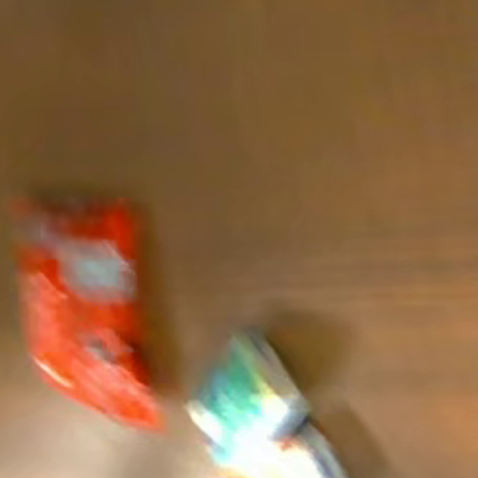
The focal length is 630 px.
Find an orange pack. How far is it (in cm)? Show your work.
Position in the image: (78, 248)
Endpoints: (72, 204), (97, 409)
Apparent span = √((97 − 72)² + (409 − 204)²) = 207 px
Actual span ≈ 16.2 cm
Depth = focal length × actual span ÷ apparent span = 630 × 16.2 ÷ 207 = 49.3 cm
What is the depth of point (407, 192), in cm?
33.9
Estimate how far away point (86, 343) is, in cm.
47.1
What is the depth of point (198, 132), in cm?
39.9
